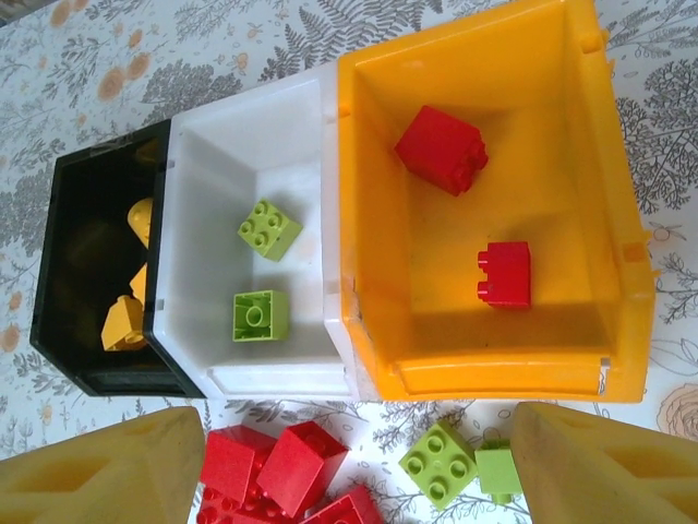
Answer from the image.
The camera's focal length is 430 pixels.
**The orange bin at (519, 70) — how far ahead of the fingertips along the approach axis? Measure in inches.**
7.0 inches in the pointing direction.

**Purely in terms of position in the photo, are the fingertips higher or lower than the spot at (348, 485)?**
In the photo, the fingertips appear higher than the spot at (348, 485).

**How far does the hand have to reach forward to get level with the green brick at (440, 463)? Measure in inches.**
Approx. 3.4 inches.

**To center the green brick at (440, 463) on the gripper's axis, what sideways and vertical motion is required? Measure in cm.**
Go 4.5 centimeters to the right and 11.7 centimeters down.

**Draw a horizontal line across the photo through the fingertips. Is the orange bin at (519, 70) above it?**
Yes.

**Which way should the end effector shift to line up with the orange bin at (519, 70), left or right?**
My answer: right.

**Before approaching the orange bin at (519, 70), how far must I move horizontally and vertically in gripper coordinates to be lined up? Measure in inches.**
The in-plane displacement from the gripper axis to the orange bin at (519, 70) amounts to 3.5 inches to the right and 2.7 inches up.

